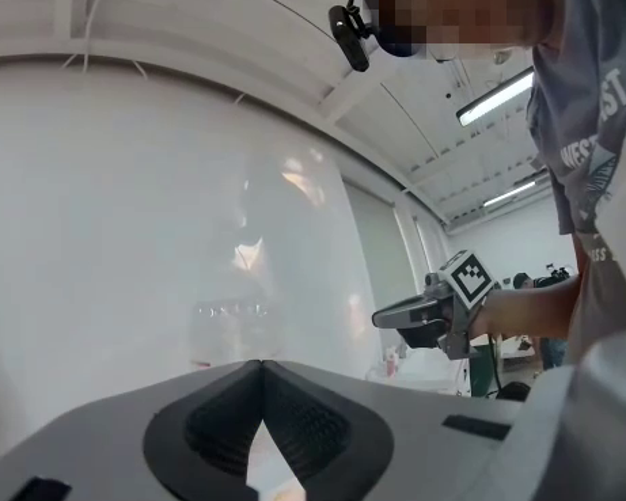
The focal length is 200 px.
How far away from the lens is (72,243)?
1.236 feet

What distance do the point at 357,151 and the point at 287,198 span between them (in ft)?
3.355

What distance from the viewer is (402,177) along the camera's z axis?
7.676 feet

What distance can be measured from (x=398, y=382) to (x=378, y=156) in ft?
5.996

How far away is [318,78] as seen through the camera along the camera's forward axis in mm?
1169

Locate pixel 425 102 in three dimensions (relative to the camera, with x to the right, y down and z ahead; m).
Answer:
(1.016, -1.243, 1.520)

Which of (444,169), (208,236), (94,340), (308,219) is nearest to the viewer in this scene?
(94,340)

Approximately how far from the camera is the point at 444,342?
0.958 ft

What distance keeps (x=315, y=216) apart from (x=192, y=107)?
0.956m

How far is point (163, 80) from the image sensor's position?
80.0cm

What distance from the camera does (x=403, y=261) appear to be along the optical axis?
7.249 ft

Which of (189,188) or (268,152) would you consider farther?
(268,152)

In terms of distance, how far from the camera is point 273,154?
117.5cm

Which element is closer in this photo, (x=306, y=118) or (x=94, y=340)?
(x=94, y=340)

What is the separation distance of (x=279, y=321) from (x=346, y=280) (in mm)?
537

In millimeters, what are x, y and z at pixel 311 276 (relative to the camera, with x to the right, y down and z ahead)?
(-5, 131, 1045)

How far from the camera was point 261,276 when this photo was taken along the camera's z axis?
84.8 centimetres

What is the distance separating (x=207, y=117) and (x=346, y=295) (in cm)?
129.0

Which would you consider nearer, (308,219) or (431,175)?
(308,219)

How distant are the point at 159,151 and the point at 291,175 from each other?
0.740 metres

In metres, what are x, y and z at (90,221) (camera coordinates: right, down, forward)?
(-0.737, -0.112, 0.435)

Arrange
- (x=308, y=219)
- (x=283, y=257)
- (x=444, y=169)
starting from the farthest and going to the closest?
(x=444, y=169) → (x=308, y=219) → (x=283, y=257)

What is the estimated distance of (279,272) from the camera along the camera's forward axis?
91.6 centimetres
